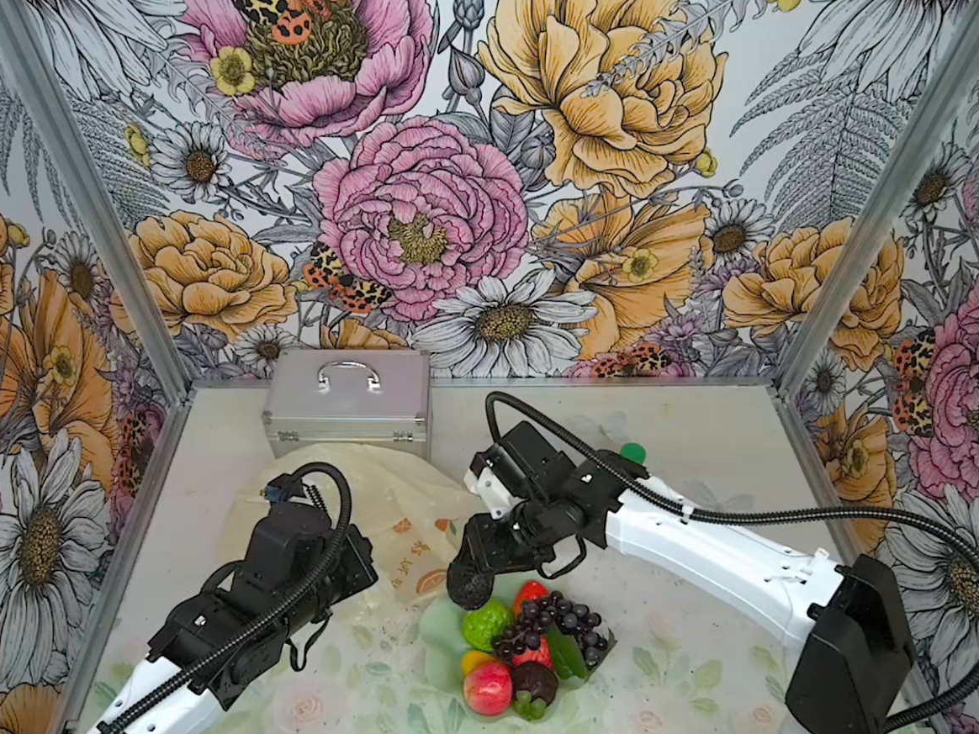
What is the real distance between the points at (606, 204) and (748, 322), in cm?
38.3
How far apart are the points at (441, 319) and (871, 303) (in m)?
0.718
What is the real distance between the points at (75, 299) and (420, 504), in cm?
60.1
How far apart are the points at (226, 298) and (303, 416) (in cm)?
31.4
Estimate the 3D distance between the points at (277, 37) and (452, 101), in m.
0.243
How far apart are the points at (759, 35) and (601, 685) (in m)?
0.884
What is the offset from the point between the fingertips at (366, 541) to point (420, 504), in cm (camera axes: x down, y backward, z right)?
-3.3, -12.9, 5.7
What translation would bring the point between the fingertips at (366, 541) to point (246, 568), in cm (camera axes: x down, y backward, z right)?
-1.0, 21.4, -7.2
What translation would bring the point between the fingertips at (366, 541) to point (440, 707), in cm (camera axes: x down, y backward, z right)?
23.4, -8.3, 8.6
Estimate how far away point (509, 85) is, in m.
0.879
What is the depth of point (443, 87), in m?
0.884
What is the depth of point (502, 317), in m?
1.173
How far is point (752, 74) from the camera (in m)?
0.877
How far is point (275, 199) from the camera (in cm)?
100.2
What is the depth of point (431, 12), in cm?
81.4
